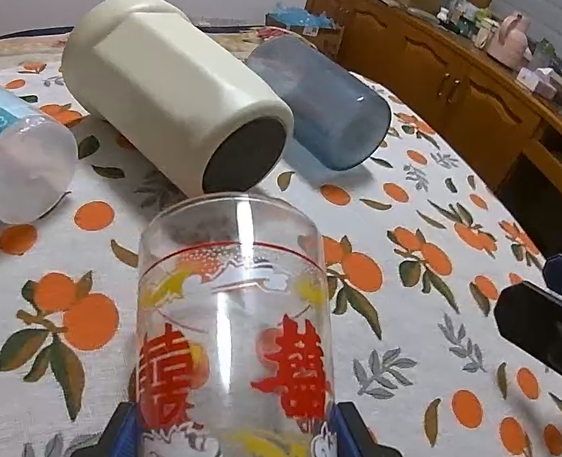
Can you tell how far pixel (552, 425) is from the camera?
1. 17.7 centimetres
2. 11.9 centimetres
1

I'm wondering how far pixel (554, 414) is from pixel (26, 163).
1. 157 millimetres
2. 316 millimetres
2

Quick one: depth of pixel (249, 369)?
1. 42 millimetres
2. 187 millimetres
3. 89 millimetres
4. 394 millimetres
3

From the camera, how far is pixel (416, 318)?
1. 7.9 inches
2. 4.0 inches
1

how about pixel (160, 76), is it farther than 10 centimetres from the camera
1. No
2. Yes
2

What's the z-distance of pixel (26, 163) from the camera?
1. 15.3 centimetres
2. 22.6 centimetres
1

